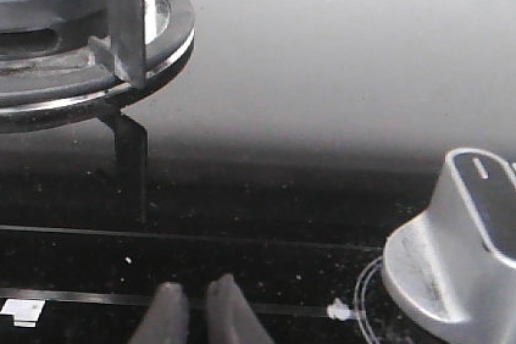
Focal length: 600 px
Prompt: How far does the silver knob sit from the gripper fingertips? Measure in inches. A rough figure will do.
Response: 3 inches

